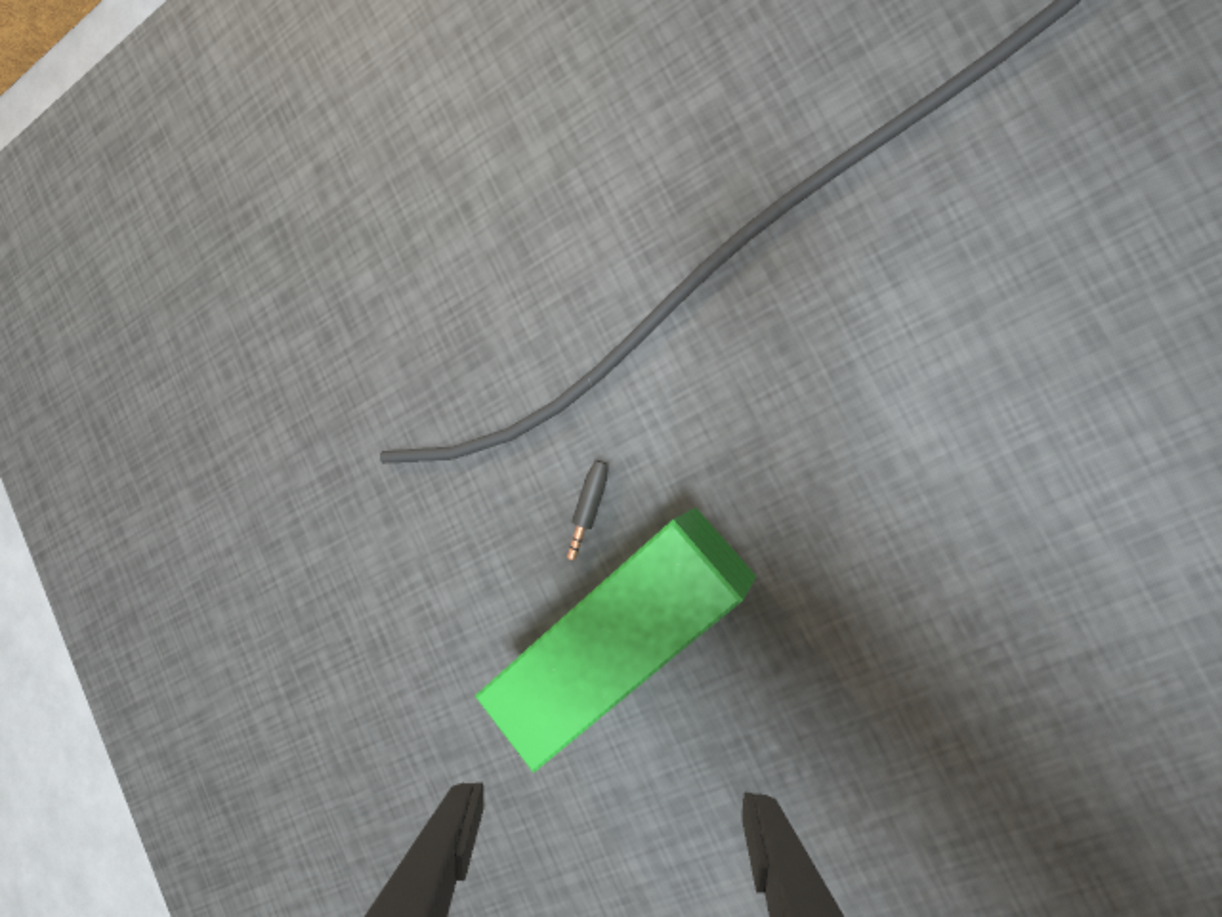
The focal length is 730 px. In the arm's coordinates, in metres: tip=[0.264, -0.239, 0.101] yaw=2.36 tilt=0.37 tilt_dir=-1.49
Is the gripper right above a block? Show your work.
Block: pixel (617, 637)
Where the gripper would land: (712, 636)
Gap right in the picture: about -0.025 m
Gap up in the picture: about 0.008 m
Picture right, in the arm's axes = (cos(yaw), sin(yaw)) = (cos(2.36), sin(2.36)) = (-0.710, 0.704)
Picture up, in the arm's axes = (-sin(yaw), cos(yaw)) = (-0.704, -0.710)
Move = gap right * picture right + gap up * picture up = -0.025 * (-0.710, 0.704) + 0.008 * (-0.704, -0.710) = (0.012, -0.023) m
Target = tip + move = (0.264, -0.239) + (0.012, -0.023) = (0.276, -0.262) m
Distance to move = sqrt(0.012^2 + (-0.023)^2) = 0.026 m
Lined up (within 0.02 m)? 0.026 >= 0.02, so no
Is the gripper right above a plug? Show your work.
Plug: pixel (589, 503)
Where the gripper would land: (712, 636)
Gap right in the picture: about -0.046 m
Gap up in the picture: about 0.047 m
Picture right, in the arm's axes = (cos(yaw), sin(yaw)) = (cos(2.36), sin(2.36)) = (-0.710, 0.704)
Picture up, in the arm's axes = (-sin(yaw), cos(yaw)) = (-0.704, -0.710)
Move = gap right * picture right + gap up * picture up = -0.046 * (-0.710, 0.704) + 0.047 * (-0.704, -0.710) = (0.000, -0.066) m
Target = tip + move = (0.264, -0.239) + (0.000, -0.066) = (0.264, -0.305) m
Distance to move = sqrt(0.000^2 + (-0.066)^2) = 0.066 m
Lined up (within 0.02 m)? 0.066 >= 0.02, so no
